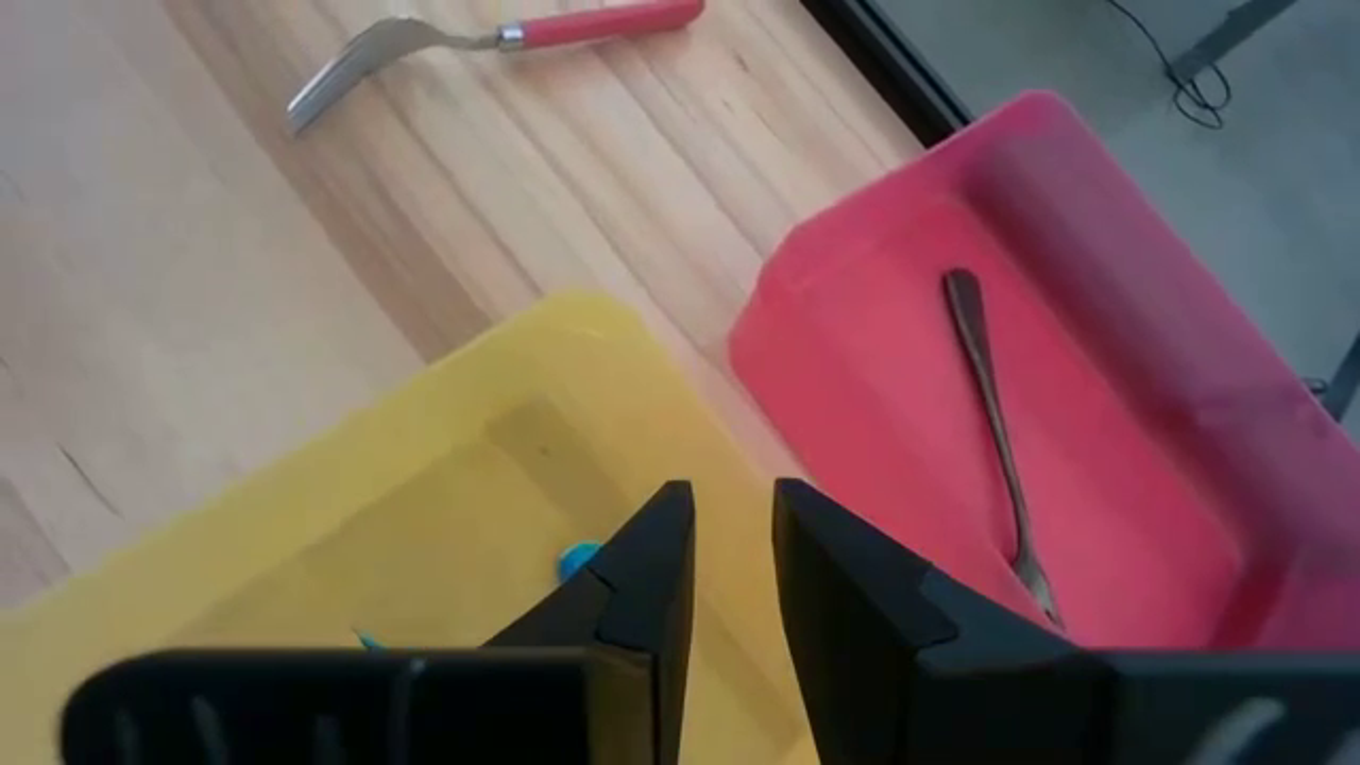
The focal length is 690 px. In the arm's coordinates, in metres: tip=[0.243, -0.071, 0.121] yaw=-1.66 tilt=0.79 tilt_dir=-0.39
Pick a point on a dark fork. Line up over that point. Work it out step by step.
Dark fork: at (997, 428)
Spot straight below the gripper: (589, 587)
Gap right in the image ≈ 0.179 m
Gap up in the image ≈ 0.074 m
Image right, in the arm's axes = (cos(yaw), sin(yaw)) = (cos(-1.66), sin(-1.66)) = (-0.089, -0.996)
Image up, in the arm's axes = (-sin(yaw), cos(yaw)) = (0.996, -0.089)
Move = gap right · image right + gap up · image up = 0.179 · (-0.089, -0.996) + 0.074 · (0.996, -0.089) = (0.058, -0.185) m
Goal = tip + move = (0.243, -0.071) + (0.058, -0.185) = (0.301, -0.256) m
Distance to move = √(0.058² + (-0.185)²) = 0.194 m
Lined up already (within 0.02 m)? 0.194 ≥ 0.02, so no
